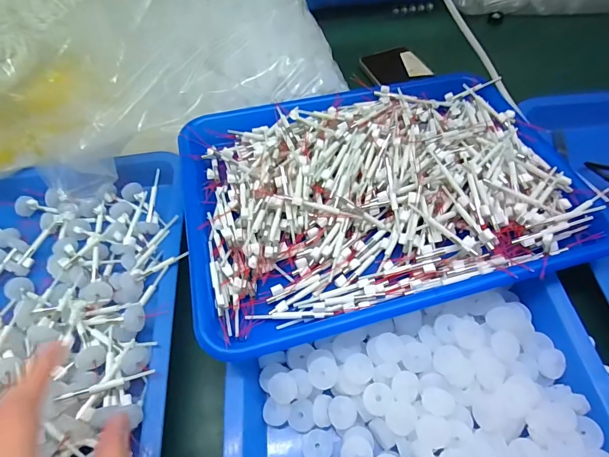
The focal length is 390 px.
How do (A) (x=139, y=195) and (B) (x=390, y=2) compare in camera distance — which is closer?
(A) (x=139, y=195)

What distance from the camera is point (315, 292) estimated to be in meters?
0.30

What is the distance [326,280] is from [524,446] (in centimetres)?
16.7

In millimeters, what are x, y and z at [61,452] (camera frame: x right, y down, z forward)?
(-157, 145, 261)

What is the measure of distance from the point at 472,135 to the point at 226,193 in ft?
0.74

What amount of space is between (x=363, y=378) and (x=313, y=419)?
0.152 feet

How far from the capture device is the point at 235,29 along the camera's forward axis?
42.6 centimetres

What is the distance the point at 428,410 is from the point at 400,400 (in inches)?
0.74

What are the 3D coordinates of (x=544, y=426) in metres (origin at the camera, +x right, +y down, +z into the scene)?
(0.159, 0.131, 0.250)

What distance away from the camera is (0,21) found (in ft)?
1.38

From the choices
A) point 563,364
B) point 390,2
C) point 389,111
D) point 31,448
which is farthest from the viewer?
point 390,2

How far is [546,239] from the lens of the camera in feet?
0.93

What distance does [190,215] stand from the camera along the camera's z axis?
1.057 ft

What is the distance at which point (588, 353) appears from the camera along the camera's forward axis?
0.866 ft

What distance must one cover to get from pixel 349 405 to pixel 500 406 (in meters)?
0.10

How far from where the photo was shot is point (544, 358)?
0.28 m

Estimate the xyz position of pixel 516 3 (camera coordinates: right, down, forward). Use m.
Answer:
(0.310, -0.328, 0.553)

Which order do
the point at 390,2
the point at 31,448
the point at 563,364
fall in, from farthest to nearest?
the point at 390,2 > the point at 563,364 > the point at 31,448

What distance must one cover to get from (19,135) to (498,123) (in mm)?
486

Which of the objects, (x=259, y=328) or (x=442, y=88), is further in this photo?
(x=442, y=88)

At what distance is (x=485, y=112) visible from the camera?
37.8cm

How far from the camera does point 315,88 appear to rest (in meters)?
0.41

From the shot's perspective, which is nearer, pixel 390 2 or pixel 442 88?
pixel 442 88
